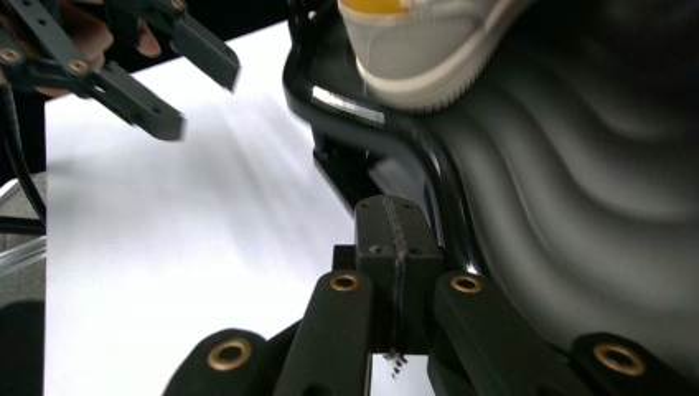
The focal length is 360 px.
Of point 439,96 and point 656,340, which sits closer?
point 656,340

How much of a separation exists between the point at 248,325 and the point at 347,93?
15.8 centimetres

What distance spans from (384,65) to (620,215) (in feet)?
0.349

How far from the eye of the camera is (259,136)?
13.84 inches

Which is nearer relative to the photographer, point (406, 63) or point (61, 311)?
point (406, 63)

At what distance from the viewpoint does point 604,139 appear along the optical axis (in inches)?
5.25

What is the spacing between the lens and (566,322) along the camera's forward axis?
118 millimetres

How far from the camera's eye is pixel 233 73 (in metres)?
0.202

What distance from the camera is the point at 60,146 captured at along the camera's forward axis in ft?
1.216

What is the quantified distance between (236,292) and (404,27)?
197 millimetres

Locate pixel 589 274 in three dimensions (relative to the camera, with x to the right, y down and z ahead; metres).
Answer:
(0.082, 0.026, 0.122)

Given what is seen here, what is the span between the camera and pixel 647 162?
12.2 centimetres

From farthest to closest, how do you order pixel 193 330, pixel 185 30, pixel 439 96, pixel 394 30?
pixel 193 330 > pixel 185 30 > pixel 439 96 > pixel 394 30

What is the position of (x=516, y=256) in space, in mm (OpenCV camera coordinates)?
(62, 22, 133)

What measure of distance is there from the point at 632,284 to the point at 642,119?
5.9 centimetres

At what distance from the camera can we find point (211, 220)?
0.952 ft

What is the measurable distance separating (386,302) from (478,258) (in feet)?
0.221

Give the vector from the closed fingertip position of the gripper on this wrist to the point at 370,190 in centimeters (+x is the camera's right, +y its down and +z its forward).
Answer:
(0.7, -1.2, 16.4)

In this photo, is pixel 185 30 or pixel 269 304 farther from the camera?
pixel 269 304

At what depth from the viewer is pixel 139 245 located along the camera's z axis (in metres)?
0.281

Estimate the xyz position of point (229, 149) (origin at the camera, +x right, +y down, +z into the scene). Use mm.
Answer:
(-114, -46, 345)

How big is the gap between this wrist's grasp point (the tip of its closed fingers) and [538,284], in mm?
65

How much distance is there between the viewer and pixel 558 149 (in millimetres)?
143

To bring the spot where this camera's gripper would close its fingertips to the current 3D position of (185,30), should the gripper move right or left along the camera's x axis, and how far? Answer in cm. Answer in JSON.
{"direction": "left", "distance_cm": 9.8}

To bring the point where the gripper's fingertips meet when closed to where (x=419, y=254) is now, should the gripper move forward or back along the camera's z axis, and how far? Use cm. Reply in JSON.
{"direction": "back", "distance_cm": 3.6}

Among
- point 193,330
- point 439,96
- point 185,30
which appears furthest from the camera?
point 193,330

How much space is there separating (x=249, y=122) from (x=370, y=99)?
219 millimetres
